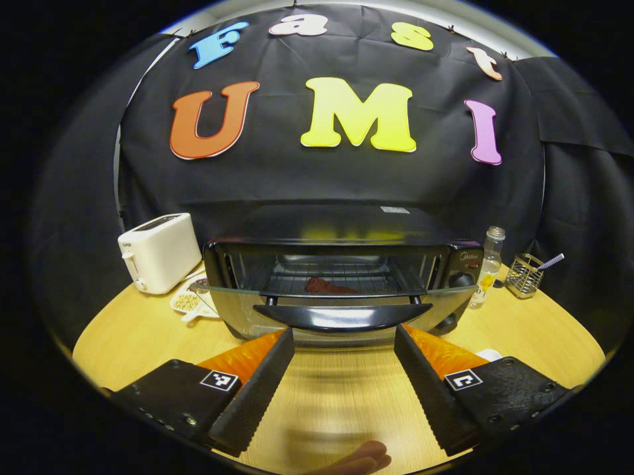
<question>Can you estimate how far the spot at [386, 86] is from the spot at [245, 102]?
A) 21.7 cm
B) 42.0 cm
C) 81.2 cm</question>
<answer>B</answer>
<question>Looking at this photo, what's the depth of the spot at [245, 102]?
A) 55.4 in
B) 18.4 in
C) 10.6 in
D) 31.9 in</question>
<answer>B</answer>
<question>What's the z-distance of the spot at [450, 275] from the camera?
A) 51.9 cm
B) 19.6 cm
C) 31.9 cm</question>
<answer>B</answer>
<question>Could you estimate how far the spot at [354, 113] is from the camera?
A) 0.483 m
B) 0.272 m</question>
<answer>A</answer>
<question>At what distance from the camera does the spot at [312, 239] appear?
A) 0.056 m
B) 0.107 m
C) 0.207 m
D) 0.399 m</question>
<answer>C</answer>
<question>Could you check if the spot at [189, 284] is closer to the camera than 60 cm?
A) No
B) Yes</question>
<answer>B</answer>
